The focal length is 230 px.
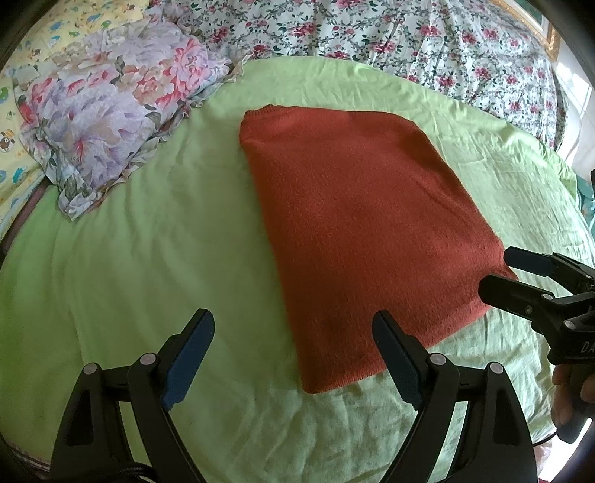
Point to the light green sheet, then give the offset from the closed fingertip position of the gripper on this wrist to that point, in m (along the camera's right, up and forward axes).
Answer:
(149,242), offset (-0.146, 0.044, 0.072)

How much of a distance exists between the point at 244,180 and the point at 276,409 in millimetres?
223

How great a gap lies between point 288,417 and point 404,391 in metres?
0.106

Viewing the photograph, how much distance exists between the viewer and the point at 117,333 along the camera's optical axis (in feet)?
0.504

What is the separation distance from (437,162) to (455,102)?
0.359 meters

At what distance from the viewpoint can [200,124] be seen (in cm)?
29.6

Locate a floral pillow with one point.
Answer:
[112,123]

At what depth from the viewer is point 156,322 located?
0.165 m

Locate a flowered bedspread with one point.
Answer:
[409, 41]

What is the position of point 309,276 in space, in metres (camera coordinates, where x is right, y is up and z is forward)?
(0.012, -0.018, 0.161)

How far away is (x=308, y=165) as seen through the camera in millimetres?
210

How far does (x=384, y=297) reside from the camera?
0.152 metres

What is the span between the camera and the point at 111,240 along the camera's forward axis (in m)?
0.200

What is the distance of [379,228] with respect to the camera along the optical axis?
0.178 m

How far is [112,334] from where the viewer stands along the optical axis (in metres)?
0.152

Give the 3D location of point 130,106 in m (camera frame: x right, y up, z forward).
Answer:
(-0.225, 0.202, 0.212)

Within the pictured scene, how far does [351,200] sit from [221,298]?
5.37 inches

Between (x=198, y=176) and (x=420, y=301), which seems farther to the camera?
(x=198, y=176)

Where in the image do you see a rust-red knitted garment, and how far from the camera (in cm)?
[357,223], 17.9 cm

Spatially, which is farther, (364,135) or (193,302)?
(364,135)

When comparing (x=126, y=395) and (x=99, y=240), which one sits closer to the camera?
(x=126, y=395)
